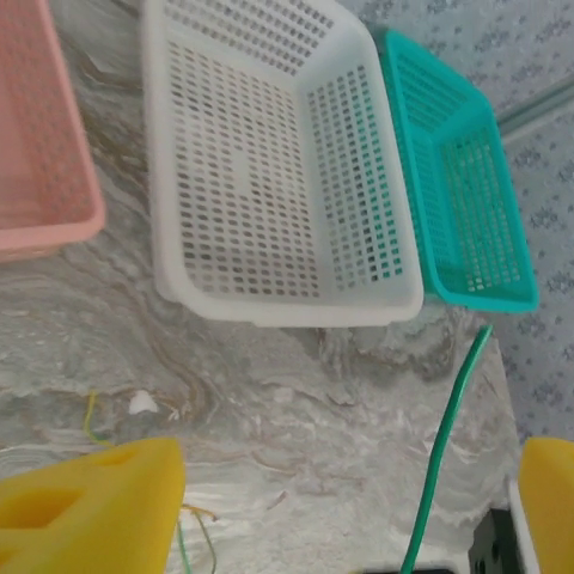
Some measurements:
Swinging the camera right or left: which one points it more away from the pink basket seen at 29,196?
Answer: right
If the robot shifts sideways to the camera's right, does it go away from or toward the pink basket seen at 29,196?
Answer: away from
